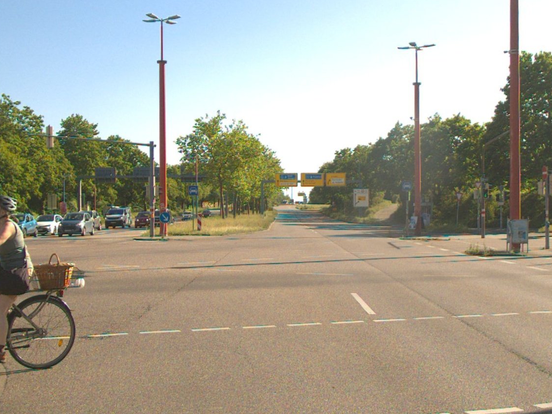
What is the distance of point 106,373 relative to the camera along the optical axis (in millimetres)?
7777

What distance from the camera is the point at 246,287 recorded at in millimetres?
16476

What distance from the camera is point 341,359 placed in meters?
8.53

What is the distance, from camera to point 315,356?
8731 millimetres

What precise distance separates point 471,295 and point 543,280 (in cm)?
405

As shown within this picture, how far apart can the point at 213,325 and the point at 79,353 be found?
3.31 m

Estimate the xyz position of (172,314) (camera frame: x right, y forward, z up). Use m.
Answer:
(-1.57, 12.04, -1.56)

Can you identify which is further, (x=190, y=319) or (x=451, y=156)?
(x=451, y=156)

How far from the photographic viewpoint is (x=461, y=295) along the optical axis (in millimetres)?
14919

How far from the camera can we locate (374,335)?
1026 cm

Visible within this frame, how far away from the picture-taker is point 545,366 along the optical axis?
8.24m

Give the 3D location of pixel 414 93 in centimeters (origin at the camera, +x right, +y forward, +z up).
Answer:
(967, 5502, 754)

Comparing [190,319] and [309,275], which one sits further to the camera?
[309,275]

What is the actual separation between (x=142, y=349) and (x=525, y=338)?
189 inches

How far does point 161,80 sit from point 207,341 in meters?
39.7

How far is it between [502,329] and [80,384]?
606 cm

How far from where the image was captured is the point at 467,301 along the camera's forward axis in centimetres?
1407

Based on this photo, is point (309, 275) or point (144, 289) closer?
point (144, 289)

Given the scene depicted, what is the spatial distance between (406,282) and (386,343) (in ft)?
27.7

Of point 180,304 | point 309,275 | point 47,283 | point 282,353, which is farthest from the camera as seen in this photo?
point 309,275

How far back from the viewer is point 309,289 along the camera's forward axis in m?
15.9

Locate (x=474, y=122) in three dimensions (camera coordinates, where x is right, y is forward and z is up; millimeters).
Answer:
(18437, 73186, 7480)

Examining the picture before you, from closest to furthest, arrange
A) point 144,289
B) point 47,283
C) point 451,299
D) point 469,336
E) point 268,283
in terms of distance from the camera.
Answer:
1. point 47,283
2. point 469,336
3. point 451,299
4. point 144,289
5. point 268,283
